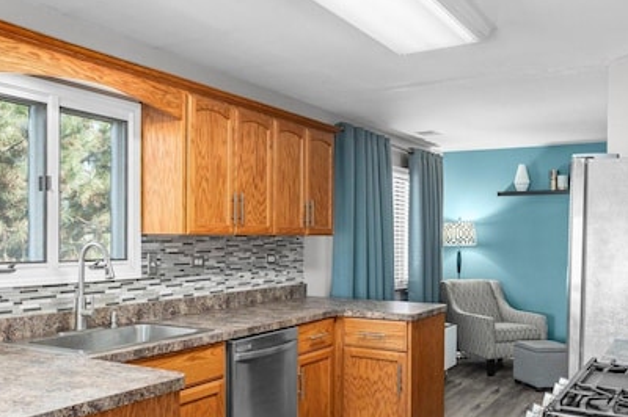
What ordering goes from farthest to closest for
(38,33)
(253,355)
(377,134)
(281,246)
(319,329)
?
1. (377,134)
2. (281,246)
3. (319,329)
4. (253,355)
5. (38,33)

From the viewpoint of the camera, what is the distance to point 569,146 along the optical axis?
22.7 feet

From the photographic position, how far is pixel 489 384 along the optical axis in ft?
18.9

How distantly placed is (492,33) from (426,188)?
11.1 ft

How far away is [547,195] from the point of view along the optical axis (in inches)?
273

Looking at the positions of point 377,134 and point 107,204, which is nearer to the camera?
point 107,204

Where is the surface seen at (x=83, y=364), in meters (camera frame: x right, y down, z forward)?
(-0.78, 0.53, 2.09)

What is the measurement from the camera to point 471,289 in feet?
22.2

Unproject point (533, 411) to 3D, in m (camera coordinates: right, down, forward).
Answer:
(0.59, 0.55, 1.75)

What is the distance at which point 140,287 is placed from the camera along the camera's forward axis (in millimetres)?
3295

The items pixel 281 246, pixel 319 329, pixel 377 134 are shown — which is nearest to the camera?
pixel 319 329

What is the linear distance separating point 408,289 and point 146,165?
3.58m

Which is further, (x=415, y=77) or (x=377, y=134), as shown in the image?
(x=377, y=134)

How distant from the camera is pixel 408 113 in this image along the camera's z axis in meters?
5.19

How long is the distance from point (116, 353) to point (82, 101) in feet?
4.36

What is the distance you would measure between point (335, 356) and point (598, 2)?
2.29 metres

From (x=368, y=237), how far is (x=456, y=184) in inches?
104

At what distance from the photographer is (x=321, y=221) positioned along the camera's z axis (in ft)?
14.5

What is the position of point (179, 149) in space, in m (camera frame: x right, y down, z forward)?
(-0.69, -0.30, 3.25)

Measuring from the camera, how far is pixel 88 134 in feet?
10.2

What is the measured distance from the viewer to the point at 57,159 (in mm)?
2880

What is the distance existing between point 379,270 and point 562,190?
253 cm

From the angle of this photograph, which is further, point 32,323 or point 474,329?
point 474,329
